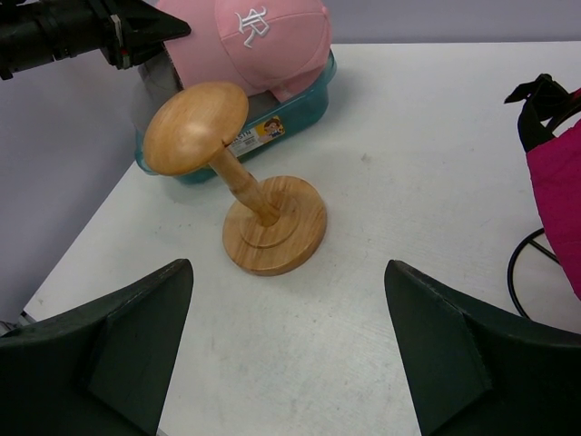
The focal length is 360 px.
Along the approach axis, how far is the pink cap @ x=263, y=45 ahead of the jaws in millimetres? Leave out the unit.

396

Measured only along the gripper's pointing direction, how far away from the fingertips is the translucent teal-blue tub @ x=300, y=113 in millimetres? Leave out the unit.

396

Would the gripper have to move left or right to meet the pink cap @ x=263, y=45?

left

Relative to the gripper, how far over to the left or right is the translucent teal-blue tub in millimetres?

right 20

